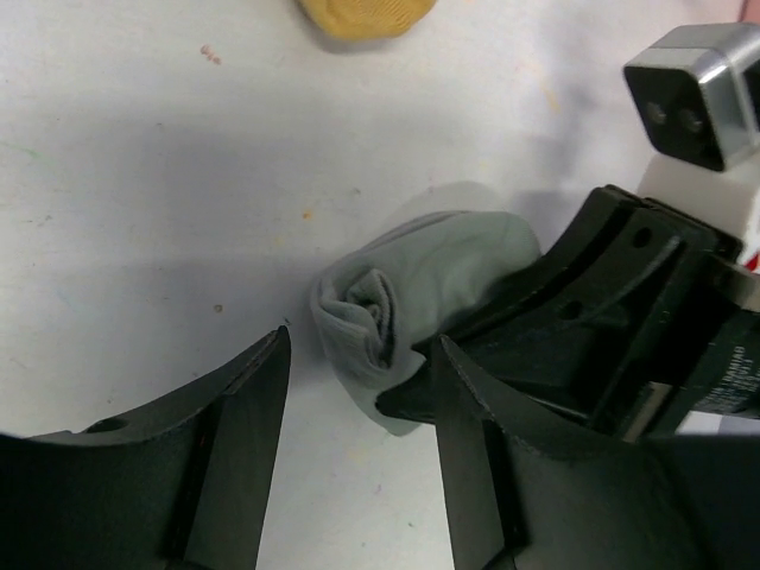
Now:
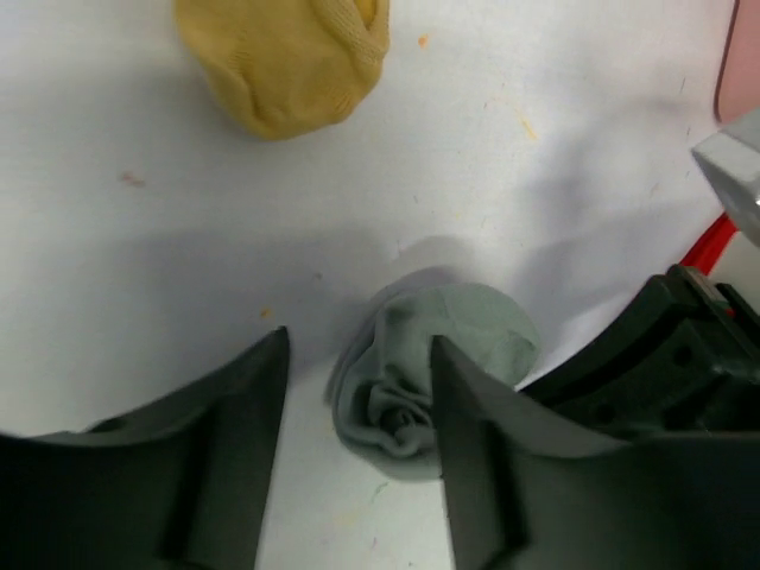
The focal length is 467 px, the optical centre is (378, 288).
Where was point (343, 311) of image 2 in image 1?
[375, 233]
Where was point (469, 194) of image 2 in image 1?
[496, 148]
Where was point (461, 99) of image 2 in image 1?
[496, 56]
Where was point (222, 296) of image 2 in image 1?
[272, 187]
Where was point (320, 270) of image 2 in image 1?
[359, 186]
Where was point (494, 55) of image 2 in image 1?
[527, 23]
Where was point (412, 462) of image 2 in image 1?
moved
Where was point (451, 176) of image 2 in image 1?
[482, 127]
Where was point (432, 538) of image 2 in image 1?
[432, 500]
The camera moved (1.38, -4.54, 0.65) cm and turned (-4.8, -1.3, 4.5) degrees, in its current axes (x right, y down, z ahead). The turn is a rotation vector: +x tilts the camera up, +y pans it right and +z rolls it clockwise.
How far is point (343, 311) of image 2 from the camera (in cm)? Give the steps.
In image 1: (375, 233)
Lens distortion: small
Corrected for the turn = (375, 233) rotated by (4.8, 1.3, -4.5) degrees = (380, 193)
Shift in y = 193 - 311 = -118 px
Pixels from centre = 193 - 288 = -95 px
Depth = (focal length * move down - pixels from centre * move ahead) / shift = (467 * (-4.54) - (-95) * 0.65) / (-118) = (-2120.18 - (-61.75)) / (-118) = -2058.43 / (-118) = 17.4 cm
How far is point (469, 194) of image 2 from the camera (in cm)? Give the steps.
In image 1: (496, 148)
Lens distortion: small
Corrected for the turn = (496, 148) rotated by (4.8, 1.3, -4.5) degrees = (498, 94)
Shift in y = 94 - 194 = -100 px
Pixels from centre = 94 - 288 = -194 px
Depth = (focal length * move down - pixels from centre * move ahead) / shift = (467 * (-4.54) - (-194) * 0.65) / (-100) = (-2120.18 - (-126.1)) / (-100) = -1994.08 / (-100) = 19.9 cm
